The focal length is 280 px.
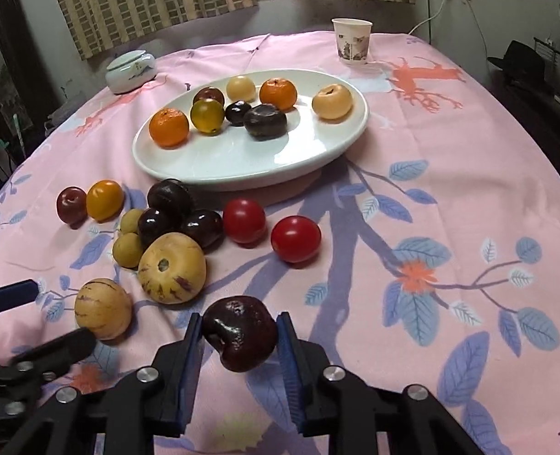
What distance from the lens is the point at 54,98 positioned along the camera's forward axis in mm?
1196

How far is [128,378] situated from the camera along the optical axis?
0.211ft

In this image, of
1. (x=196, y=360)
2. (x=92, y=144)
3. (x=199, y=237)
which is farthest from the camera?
(x=92, y=144)

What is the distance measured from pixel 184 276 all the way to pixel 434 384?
15.7 centimetres

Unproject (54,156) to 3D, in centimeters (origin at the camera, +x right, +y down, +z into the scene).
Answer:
(-41.3, -14.5, 38.9)

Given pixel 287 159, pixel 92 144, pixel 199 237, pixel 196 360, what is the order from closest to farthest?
pixel 196 360 → pixel 199 237 → pixel 287 159 → pixel 92 144

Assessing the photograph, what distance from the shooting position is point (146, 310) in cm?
16.5

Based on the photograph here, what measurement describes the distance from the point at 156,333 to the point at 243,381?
6.4 cm

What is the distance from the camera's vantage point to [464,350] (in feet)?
0.41

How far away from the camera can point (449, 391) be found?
11.2 cm

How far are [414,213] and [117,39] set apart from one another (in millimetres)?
1428

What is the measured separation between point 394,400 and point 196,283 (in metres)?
0.13

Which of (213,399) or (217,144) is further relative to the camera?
(217,144)

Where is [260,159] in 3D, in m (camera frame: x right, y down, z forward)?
(-0.017, -0.064, 0.260)

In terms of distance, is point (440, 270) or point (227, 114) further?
point (227, 114)

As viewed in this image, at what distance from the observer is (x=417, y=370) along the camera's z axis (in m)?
0.13

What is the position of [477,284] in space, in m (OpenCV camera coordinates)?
(0.133, 0.034, 0.150)

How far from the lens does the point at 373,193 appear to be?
0.723ft

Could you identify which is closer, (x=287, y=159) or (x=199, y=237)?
(x=199, y=237)

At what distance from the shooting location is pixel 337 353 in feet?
0.47

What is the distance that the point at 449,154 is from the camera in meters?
0.24

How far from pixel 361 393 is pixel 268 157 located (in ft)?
0.74

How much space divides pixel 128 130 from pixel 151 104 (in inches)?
3.22
